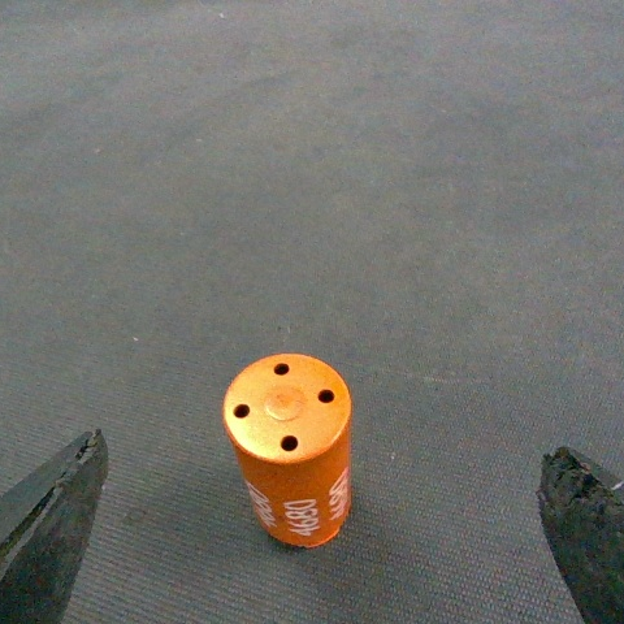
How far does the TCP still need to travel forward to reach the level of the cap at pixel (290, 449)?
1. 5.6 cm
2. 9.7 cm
1
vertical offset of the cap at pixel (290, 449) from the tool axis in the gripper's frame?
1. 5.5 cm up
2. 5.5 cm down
2
